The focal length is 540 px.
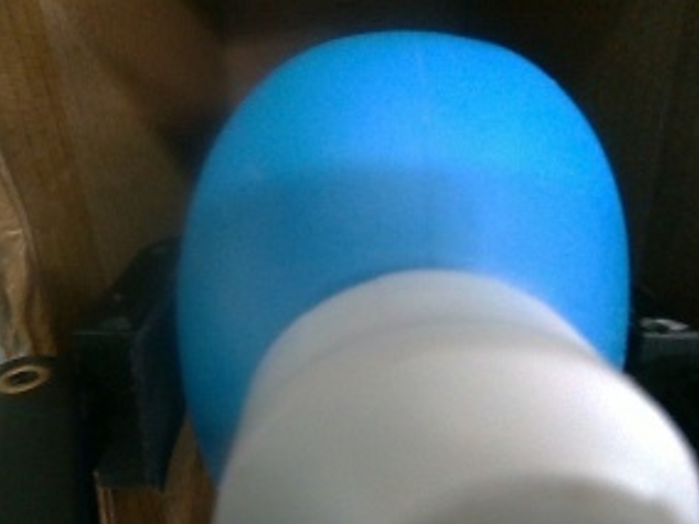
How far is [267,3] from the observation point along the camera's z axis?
0.202 meters

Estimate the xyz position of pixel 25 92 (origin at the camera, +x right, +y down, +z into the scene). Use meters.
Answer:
(-0.039, -0.021, 0.062)

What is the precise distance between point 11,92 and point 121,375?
1.48 inches

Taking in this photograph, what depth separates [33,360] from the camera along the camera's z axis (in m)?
0.065

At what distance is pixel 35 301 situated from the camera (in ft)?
0.204

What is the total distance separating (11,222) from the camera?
0.058m

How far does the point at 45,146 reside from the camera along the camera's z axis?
66mm

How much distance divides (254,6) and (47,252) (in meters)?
0.168

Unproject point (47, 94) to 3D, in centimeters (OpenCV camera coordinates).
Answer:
(-4.0, -2.2, 6.7)

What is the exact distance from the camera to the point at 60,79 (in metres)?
0.070

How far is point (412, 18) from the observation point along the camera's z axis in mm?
209

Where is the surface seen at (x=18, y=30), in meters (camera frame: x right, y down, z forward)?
(-0.040, -0.028, 0.061)

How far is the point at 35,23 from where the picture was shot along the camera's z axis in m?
0.064

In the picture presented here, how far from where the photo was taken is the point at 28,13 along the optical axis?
0.206 feet
